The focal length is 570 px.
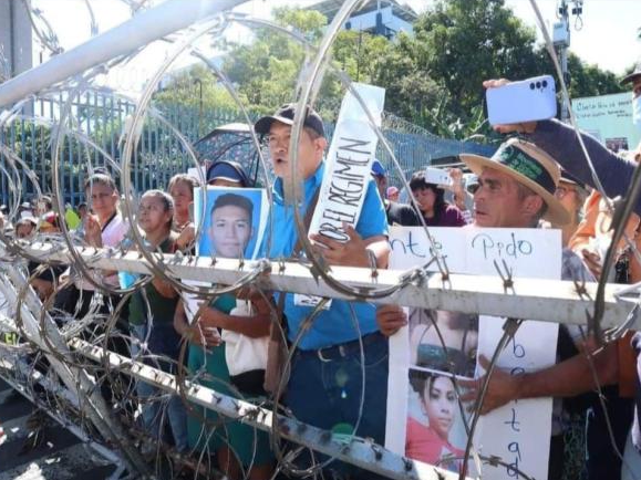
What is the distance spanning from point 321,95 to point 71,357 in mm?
1649

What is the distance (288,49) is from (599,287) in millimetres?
1217

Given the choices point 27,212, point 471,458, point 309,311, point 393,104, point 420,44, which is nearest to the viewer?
point 471,458

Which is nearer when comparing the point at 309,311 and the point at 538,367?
the point at 538,367

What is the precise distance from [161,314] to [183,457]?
0.92 meters

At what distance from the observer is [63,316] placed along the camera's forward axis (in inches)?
123

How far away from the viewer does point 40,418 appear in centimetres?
387

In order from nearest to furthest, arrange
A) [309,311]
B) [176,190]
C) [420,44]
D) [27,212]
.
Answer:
[309,311] → [176,190] → [27,212] → [420,44]

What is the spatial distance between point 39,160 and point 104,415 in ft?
19.1

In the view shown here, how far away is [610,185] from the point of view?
1855mm

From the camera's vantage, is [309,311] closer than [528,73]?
Yes

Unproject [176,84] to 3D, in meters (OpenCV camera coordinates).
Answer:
(-0.54, -0.59, 2.16)

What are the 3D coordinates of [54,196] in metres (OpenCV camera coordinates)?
(-0.81, -0.13, 1.77)

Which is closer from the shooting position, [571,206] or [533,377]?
[533,377]

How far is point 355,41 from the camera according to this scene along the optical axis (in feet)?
52.3

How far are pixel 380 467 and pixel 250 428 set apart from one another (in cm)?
100

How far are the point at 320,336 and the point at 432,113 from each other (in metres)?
20.8

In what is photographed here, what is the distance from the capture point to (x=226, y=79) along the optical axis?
1.60m

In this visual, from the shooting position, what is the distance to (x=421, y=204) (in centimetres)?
405

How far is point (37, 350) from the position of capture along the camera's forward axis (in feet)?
7.86

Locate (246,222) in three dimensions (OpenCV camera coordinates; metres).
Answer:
(-0.29, -0.07, 2.26)

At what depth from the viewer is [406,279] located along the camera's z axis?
49.2 inches

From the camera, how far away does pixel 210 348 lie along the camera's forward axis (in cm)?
260
